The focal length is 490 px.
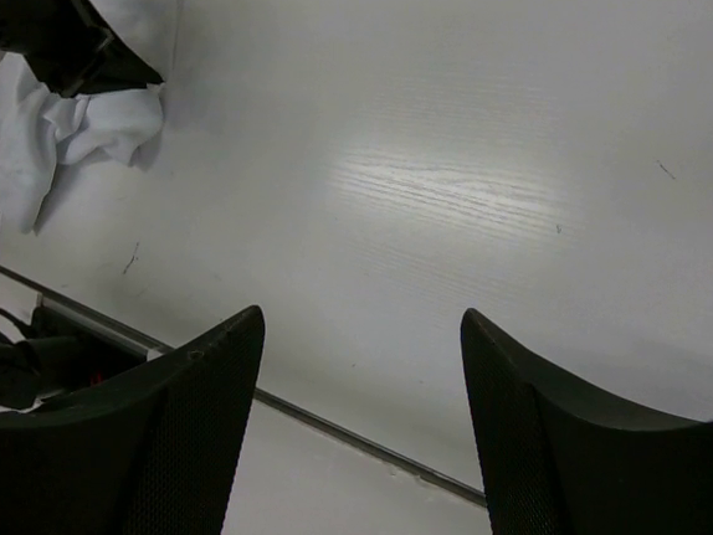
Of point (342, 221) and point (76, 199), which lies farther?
point (76, 199)

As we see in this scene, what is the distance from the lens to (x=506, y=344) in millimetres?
110

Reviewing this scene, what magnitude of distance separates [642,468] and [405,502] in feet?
1.176

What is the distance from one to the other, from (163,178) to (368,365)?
289mm

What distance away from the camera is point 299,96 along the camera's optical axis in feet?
1.375

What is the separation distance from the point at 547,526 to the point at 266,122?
0.416 meters

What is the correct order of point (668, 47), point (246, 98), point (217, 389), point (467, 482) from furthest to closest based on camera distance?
1. point (246, 98)
2. point (467, 482)
3. point (668, 47)
4. point (217, 389)

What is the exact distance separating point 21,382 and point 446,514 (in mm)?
399

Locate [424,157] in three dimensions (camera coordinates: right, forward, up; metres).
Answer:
(0.051, 0.365, 0.084)

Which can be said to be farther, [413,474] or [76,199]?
[76,199]

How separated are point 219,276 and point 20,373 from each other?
0.202m

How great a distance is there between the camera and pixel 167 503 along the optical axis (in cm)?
8.7

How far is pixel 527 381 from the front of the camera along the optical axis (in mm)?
88

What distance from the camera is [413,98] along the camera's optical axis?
368 mm

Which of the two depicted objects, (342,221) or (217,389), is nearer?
(217,389)

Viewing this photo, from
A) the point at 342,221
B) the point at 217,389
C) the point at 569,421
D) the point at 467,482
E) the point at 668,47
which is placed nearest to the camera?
the point at 569,421

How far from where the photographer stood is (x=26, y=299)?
608 millimetres

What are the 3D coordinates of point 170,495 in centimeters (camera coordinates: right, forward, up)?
(-3.3, 8.8, -4.0)

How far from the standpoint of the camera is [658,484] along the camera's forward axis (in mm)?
49

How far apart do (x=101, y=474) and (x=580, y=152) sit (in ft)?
1.056

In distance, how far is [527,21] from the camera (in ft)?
1.069

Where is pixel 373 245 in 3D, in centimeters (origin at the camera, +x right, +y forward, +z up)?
(1.4, 38.7, 1.8)

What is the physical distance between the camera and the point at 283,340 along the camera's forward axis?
431 mm
